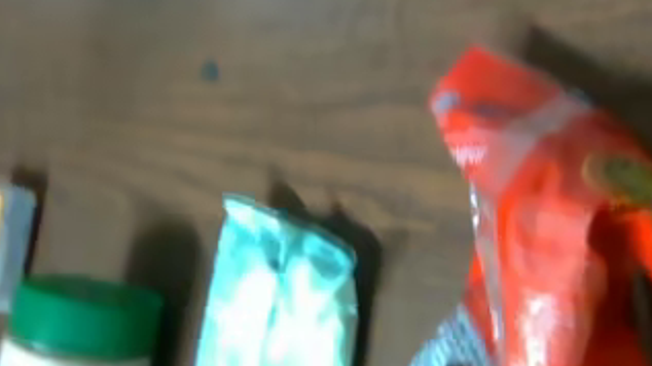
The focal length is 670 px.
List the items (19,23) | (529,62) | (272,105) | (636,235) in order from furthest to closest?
(19,23)
(272,105)
(529,62)
(636,235)

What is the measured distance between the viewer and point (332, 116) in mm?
297

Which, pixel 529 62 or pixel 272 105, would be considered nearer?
pixel 529 62

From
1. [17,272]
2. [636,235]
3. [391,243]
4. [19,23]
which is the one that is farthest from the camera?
[19,23]

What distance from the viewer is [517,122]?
0.185m

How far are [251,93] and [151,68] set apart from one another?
91 mm

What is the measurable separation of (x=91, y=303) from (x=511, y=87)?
0.699ft

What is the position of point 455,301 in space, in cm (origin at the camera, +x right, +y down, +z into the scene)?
(4.8, 4.3, 24.2)

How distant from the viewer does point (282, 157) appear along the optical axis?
0.314m

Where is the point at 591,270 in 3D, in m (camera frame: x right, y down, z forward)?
(0.063, 0.021, 0.152)

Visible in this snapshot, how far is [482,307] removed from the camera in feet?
0.631

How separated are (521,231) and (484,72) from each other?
0.069 meters

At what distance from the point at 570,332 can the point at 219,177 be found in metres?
0.222

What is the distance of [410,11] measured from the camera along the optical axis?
277 millimetres

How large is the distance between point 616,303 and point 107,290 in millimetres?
253

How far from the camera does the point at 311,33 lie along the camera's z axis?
31.4cm

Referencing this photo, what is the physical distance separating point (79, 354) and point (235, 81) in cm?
14.6

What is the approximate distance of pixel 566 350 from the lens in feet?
0.502

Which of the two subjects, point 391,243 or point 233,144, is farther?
point 233,144

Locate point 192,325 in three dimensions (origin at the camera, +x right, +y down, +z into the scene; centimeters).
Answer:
(-6.4, 7.0, 33.8)

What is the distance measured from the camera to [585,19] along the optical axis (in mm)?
224

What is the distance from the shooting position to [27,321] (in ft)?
1.016

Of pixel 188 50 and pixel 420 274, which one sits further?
pixel 188 50
